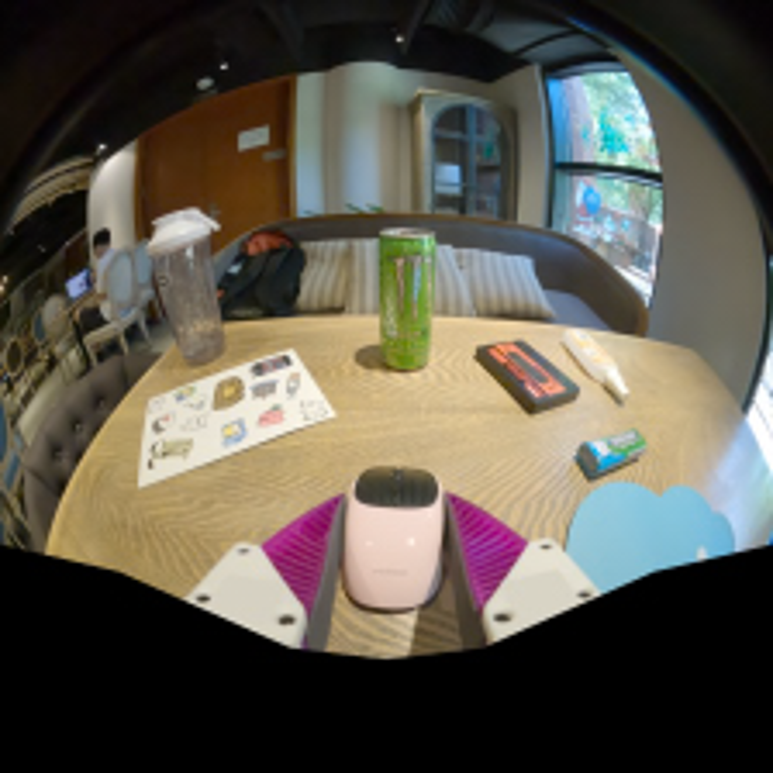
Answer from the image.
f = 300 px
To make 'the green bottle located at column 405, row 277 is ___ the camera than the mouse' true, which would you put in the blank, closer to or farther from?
farther from

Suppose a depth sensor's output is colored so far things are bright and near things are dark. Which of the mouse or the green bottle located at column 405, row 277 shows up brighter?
the green bottle

